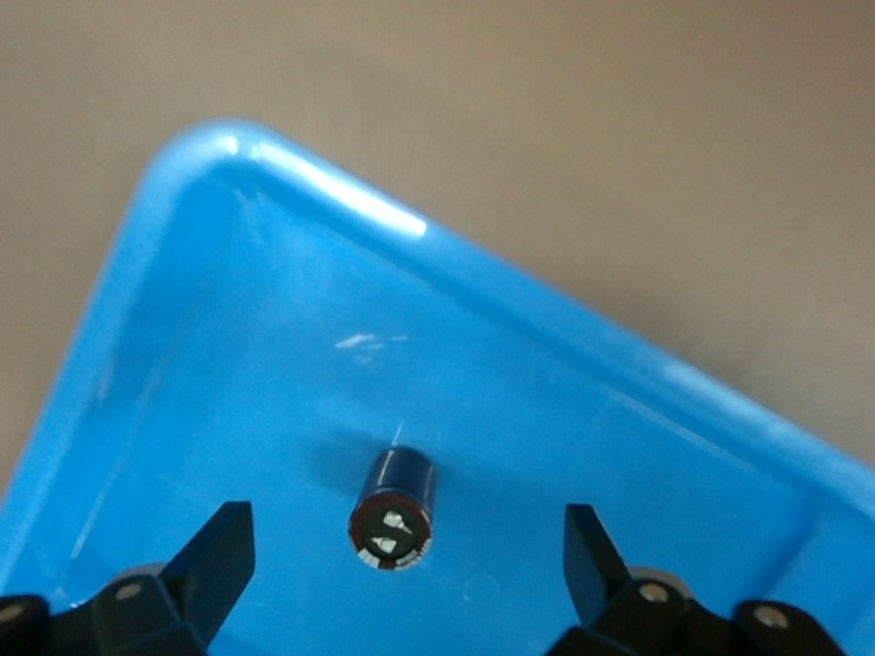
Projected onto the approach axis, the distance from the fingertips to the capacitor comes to 0.025 metres.
